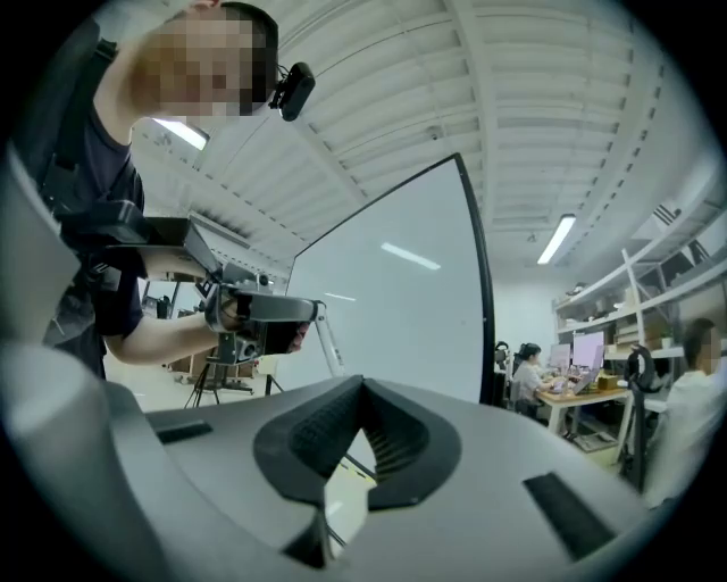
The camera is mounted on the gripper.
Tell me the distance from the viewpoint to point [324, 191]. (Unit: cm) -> about 207.2 cm
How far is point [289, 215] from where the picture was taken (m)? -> about 2.622 m
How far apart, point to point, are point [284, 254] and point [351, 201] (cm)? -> about 285.2 cm
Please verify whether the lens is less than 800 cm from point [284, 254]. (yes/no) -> yes
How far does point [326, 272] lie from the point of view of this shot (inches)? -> about 30.4 in
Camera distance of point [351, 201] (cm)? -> about 194.4 cm
